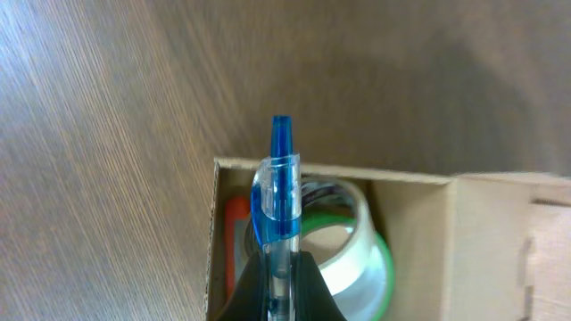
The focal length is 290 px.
- Please verify whether the lens is less than 3.7 inches from the point at (131, 62).
- no
- What's the range from the camera to the point at (268, 126)? Round it.
- 10 inches
- Tell me the distance between the point at (268, 126) and the point at (131, 62). Round it.
- 5 inches
- Report the depth value at the point at (104, 185). Round it.
- 9 inches
- Please report the distance between the lens and the point at (128, 200). Round it.
- 9 inches
- Camera-to-point at (295, 90) range? Round it.
- 10 inches
- Need depth of the point at (196, 16) from the camera. Round it.
- 9 inches
- how far apart the point at (295, 90) and the point at (128, 200)
Round it.
- 6 inches
